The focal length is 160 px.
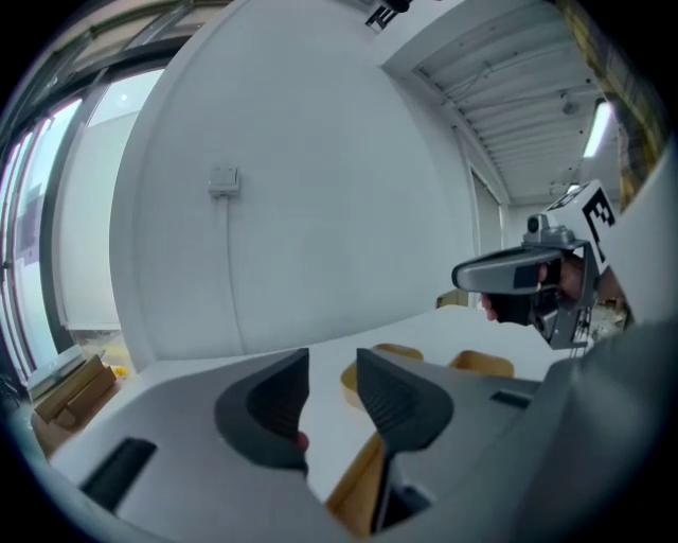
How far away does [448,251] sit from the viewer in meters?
0.988

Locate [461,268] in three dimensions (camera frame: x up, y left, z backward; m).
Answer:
(0.001, -0.123, -0.135)

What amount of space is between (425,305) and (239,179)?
1049 millimetres

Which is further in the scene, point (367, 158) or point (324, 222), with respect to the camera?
point (367, 158)

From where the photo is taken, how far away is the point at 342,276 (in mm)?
578

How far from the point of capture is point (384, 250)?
67.4 centimetres

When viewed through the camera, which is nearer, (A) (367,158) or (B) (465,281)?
(B) (465,281)

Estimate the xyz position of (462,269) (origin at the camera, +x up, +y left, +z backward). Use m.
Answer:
(0.000, -0.122, -0.134)

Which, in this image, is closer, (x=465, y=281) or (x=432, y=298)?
(x=465, y=281)

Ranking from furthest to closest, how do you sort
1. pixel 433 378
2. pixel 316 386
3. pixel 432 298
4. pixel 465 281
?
pixel 432 298
pixel 316 386
pixel 465 281
pixel 433 378

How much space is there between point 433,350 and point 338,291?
356 mm

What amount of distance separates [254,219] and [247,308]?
26.5 centimetres

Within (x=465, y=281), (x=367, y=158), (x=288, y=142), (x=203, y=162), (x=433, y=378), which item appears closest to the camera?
(x=433, y=378)

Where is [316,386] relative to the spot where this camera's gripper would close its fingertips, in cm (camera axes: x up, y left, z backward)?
(-19.1, 5.3, -17.8)

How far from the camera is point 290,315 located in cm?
48.9

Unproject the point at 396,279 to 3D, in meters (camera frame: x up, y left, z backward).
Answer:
(-0.045, -0.276, -0.721)

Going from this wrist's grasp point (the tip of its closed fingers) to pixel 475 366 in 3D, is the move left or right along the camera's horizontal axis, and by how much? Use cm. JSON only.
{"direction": "right", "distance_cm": 27.0}

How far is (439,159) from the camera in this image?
3.116 ft

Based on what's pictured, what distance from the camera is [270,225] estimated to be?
455 mm

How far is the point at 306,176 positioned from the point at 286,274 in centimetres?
33.9

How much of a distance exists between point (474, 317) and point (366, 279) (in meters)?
0.461

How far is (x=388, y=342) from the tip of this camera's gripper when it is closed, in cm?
39.1

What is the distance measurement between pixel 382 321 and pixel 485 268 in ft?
2.047

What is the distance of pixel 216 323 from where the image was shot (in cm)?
38.2

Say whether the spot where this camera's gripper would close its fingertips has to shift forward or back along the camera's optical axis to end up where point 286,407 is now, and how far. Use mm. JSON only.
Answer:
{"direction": "back", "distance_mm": 36}

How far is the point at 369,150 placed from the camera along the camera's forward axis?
623 mm

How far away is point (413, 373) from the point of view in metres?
0.067
